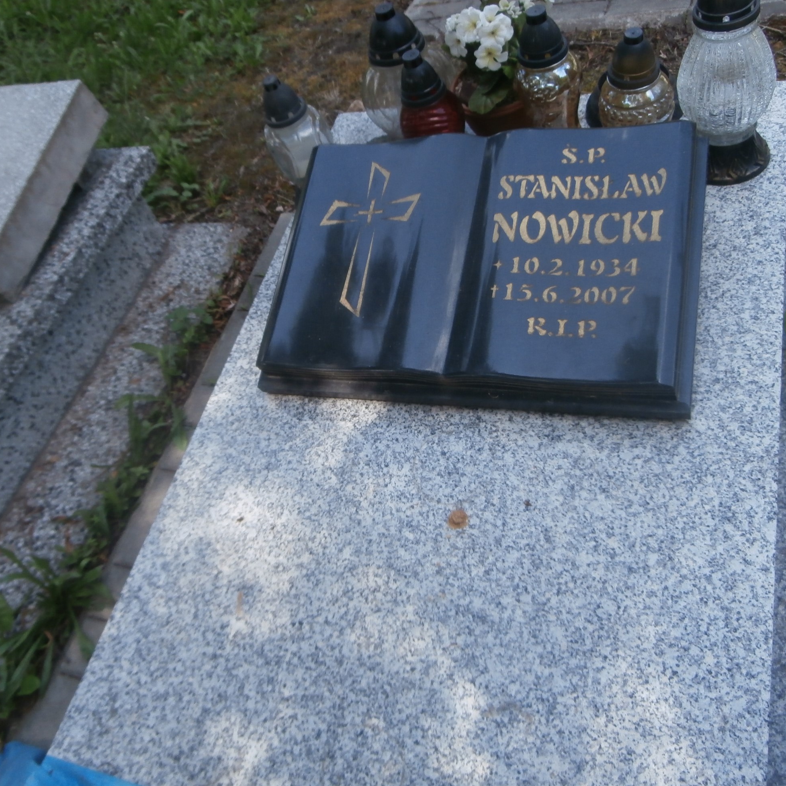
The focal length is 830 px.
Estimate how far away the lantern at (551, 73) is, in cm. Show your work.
Edges: (542, 4), (541, 128)
Real size ≈ 19.2 cm
Size in the image = √((542 − 541)² + (128 − 4)²) = 124 px
Depth = focal length × real size / size in the image = 830 × 19.2 / 124 = 128.5 cm
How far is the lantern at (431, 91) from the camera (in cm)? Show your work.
Edges: (415, 48), (415, 137)
Real size ≈ 14.9 cm
Size in the image = 137 − 48 = 89 px
Depth = focal length × real size / size in the image = 830 × 14.9 / 89 = 139.0 cm
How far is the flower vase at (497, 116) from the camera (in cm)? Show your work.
Edges: (459, 74), (530, 126)
Real size ≈ 15.3 cm
Size in the image = √((530 − 459)² + (126 − 74)²) = 88 px
Depth = focal length × real size / size in the image = 830 × 15.3 / 88 = 144.3 cm
